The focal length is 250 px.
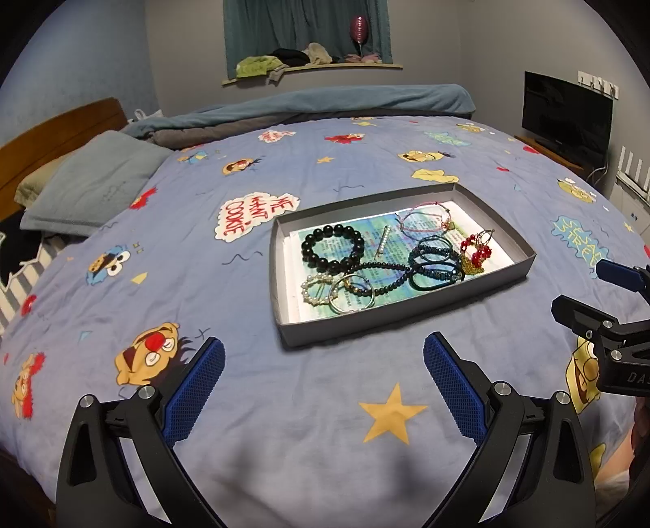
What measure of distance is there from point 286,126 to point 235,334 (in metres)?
0.978

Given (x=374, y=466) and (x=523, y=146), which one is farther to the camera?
(x=523, y=146)

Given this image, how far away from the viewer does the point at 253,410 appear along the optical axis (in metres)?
0.175

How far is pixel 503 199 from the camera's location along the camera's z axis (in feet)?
1.202

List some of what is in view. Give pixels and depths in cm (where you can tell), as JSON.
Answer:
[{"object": "black bead bracelet", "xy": [331, 248]}, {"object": "silver bangle", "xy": [352, 295]}, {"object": "blue cartoon sheet", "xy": [284, 427], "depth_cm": 16.5}, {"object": "shallow grey tray", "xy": [406, 309], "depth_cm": 21.4}, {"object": "rolled blanket", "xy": [325, 102], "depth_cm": 97.5}, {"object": "pink cord bracelet", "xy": [425, 219]}]

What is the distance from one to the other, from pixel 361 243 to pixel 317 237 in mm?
64

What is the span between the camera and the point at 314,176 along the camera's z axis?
50.7cm

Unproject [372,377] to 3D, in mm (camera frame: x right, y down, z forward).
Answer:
(39, 90, 190)

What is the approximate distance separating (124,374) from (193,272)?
0.173 metres

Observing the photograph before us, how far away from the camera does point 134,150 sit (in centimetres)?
75.0

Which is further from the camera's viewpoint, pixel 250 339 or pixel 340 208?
pixel 340 208

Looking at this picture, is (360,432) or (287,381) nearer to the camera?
(360,432)

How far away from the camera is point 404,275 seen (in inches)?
10.40

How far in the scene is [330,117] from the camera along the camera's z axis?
1.003 metres

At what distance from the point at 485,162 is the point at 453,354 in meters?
0.634

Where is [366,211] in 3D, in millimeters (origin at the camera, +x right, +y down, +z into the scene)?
(61, -84, 358)

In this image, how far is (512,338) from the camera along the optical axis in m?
0.183

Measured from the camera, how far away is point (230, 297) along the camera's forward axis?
0.914 feet
